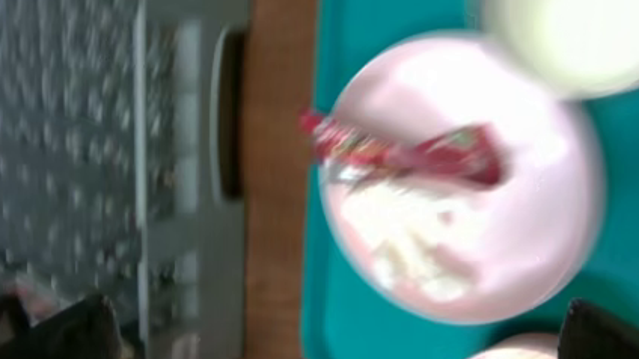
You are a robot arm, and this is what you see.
**Give me the range from the camera to the spot at pixel <476, 236>. Report lengths in cm. Digits only.**
33.0

**Find the depth of the spot at pixel <207, 234>. Report lengths in cm. Digits only.**
44.2

**What distance is the spot at pixel <339, 52> from the camera at? Report lengths in cm. Digits only.**
37.3

**If I drew a straight line from the spot at pixel <476, 236> to the spot at pixel <339, 52>, how long would it be? Report lengths in cm. Digits only.**
16.9

**What's the distance to the spot at pixel <154, 189> from the camera position? Report lengths in cm. Digits only.**
39.3

